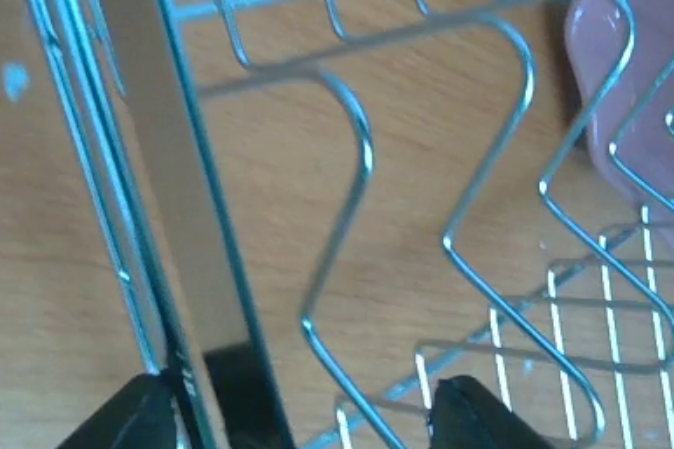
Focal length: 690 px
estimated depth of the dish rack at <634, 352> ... 29.9cm
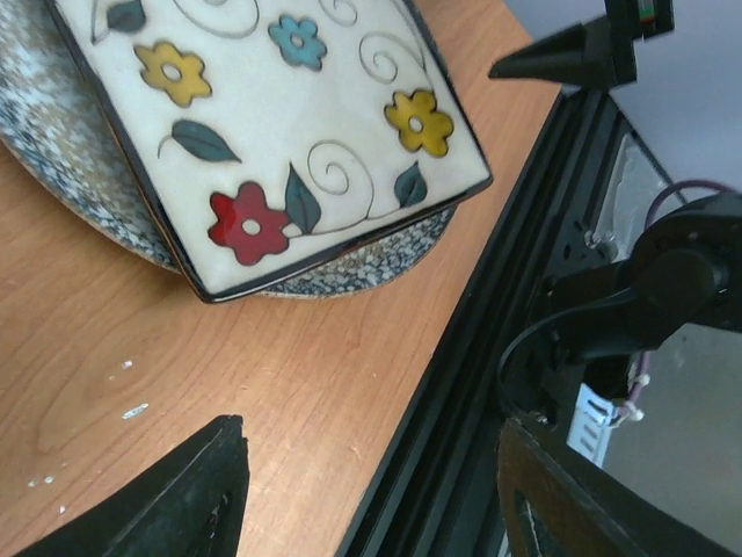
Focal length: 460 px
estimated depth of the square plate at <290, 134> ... 23.7cm
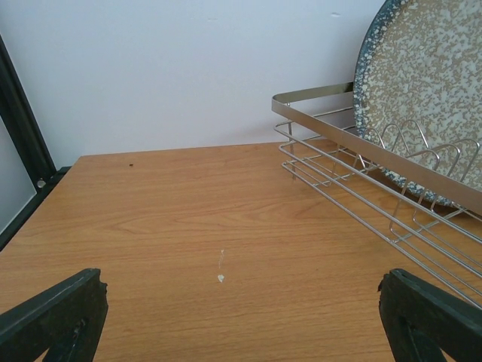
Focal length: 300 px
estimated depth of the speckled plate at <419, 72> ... 33.7cm
